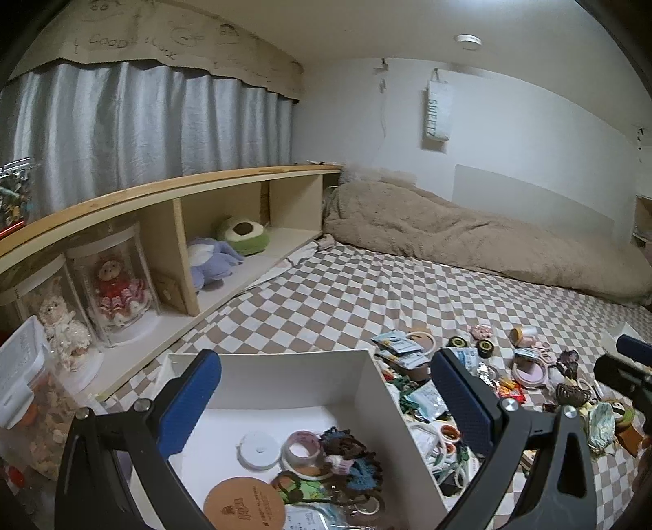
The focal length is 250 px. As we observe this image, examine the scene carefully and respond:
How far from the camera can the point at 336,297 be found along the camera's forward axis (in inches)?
25.81

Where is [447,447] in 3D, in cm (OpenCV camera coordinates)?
(18.3, 24.6, 27.5)

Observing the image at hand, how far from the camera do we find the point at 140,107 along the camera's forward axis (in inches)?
16.79

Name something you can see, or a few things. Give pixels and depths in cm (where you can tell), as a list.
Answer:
- white container [285, 379]: 31.0 cm
- wooden shelf [171, 196]: 36.0 cm
- cork coaster [243, 508]
- tape roll [302, 449]: 26.2 cm

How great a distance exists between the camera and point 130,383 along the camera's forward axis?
315 millimetres

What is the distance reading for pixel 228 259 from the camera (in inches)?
24.40

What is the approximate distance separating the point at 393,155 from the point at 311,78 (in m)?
0.649

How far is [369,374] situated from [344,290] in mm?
396

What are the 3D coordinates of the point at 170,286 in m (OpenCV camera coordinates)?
(-0.323, 0.014, 0.459)

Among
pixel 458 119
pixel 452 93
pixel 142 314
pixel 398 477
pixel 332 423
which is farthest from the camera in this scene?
pixel 458 119

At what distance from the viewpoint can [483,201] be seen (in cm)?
102.2

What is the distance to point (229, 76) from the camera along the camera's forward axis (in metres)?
0.663

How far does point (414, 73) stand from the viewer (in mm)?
871

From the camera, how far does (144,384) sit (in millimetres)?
323

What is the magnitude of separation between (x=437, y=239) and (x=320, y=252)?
0.467 meters

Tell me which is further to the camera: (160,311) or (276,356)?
(160,311)

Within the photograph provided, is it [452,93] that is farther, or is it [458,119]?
[458,119]

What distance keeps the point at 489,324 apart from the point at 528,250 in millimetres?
532
